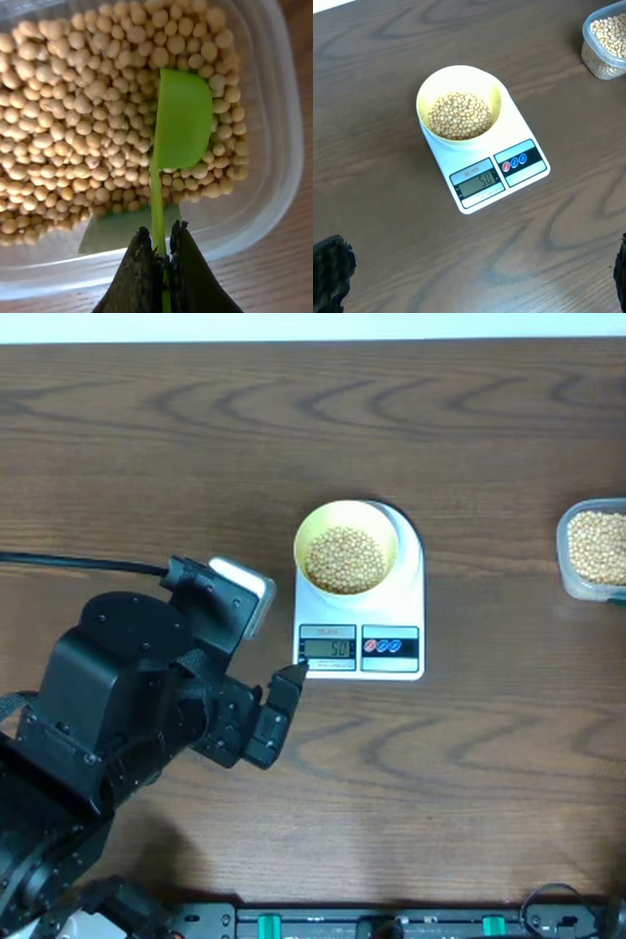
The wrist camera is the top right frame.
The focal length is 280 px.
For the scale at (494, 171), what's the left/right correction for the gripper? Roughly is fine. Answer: 10 mm right, approximately.
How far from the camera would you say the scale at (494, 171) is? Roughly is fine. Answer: About 422 mm from the camera.
